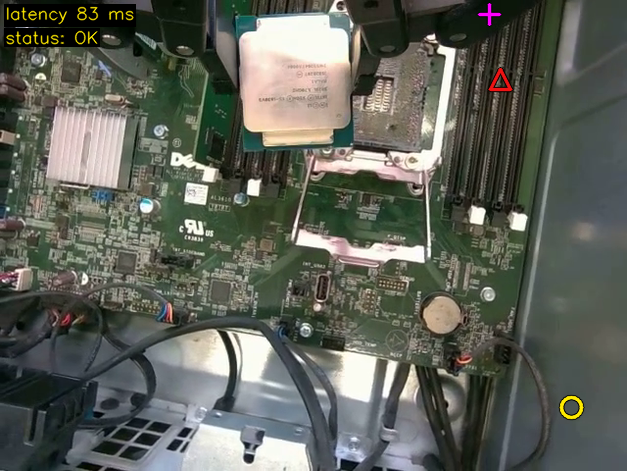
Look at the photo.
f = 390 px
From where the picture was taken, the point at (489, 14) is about 93 mm away.
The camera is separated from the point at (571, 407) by 155 mm.
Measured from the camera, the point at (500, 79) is 209 mm away.
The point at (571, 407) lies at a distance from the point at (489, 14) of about 151 mm.
